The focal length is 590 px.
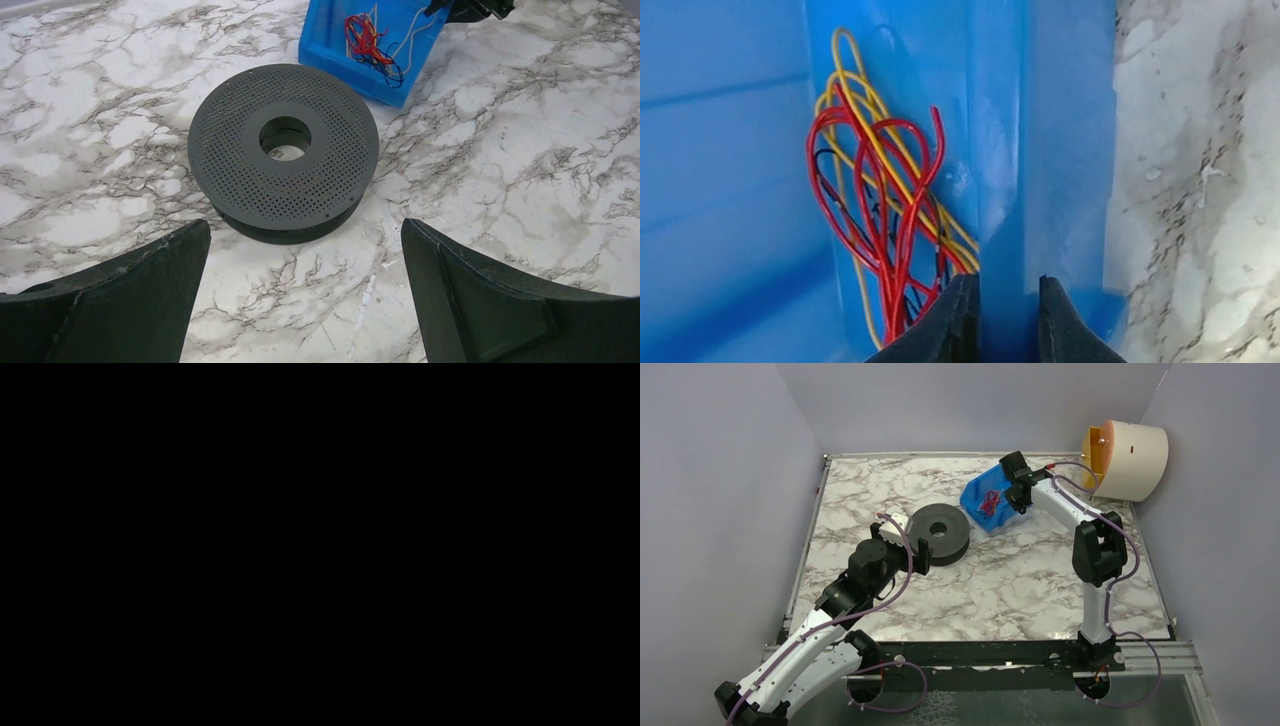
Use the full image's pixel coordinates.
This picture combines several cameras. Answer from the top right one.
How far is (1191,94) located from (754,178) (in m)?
0.162

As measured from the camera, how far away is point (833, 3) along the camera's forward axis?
0.241 meters

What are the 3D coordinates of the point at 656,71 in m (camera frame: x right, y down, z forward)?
(-0.093, -0.034, 0.196)

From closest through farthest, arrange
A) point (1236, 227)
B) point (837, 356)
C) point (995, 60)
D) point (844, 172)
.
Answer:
1. point (995, 60)
2. point (1236, 227)
3. point (844, 172)
4. point (837, 356)

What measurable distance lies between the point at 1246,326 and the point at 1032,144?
0.142m

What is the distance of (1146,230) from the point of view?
0.210 metres

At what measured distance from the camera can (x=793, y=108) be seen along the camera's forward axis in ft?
0.812

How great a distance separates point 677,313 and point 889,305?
0.075 metres

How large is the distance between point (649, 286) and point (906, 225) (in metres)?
0.089

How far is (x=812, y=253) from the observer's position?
261 millimetres

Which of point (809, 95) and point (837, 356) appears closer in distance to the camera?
point (809, 95)

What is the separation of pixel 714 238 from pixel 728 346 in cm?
4.3

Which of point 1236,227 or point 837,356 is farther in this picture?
point 837,356

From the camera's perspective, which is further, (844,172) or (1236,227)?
(844,172)

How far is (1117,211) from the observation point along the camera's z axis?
0.698ft

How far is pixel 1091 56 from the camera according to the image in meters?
0.180

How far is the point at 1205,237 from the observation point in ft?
0.655

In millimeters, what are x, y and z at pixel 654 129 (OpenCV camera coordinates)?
(-94, -16, 197)

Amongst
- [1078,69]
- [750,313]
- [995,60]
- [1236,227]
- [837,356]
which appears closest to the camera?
[995,60]

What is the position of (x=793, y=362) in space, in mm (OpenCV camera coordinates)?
(-70, 77, 256)

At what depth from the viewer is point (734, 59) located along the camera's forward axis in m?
0.221

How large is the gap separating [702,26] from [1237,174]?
18.5 cm

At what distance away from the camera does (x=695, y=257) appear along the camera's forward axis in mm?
212
